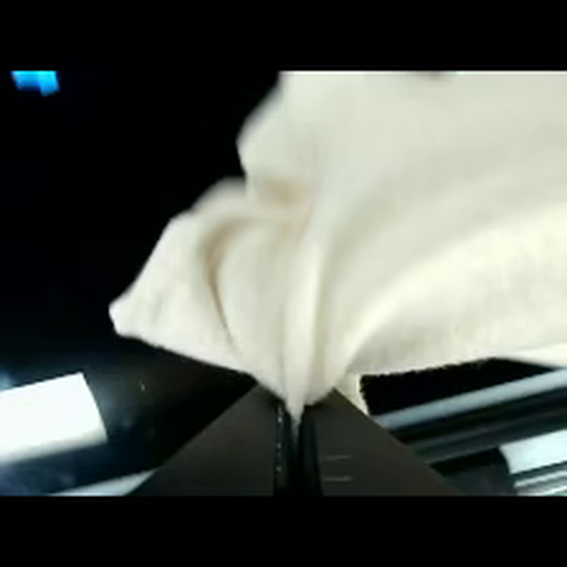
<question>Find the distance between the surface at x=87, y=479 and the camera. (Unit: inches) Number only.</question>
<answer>16.1</answer>
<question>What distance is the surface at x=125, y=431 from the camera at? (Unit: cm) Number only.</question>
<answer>39.7</answer>
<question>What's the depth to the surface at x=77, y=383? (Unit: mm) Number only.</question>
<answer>387</answer>
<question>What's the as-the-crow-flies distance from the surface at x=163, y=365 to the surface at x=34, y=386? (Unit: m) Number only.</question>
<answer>0.086</answer>
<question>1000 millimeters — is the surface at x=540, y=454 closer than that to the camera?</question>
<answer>yes</answer>
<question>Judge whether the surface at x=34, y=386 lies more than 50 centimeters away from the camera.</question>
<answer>no</answer>
